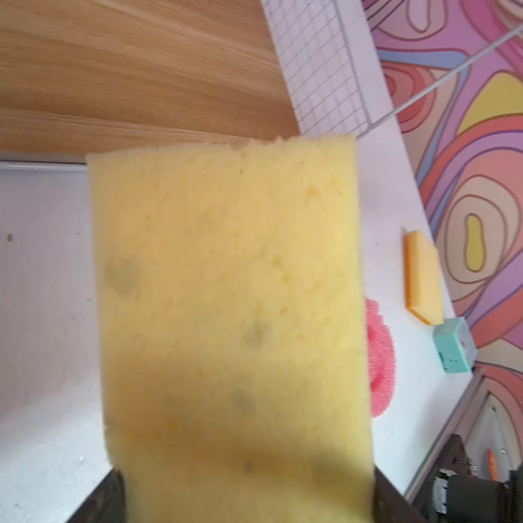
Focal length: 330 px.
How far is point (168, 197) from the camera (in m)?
0.081
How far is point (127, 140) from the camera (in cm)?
20.6
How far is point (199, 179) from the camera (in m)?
0.081
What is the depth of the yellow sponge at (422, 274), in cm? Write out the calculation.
True span: about 12.5 cm
Edges: (420, 231), (425, 323)
Span in pixels = sqrt((425 - 420)^2 + (323 - 231)^2) = 92 px
Distance = focal length * true span / span in pixels = 330 * 12.5 / 92 = 44.8 cm
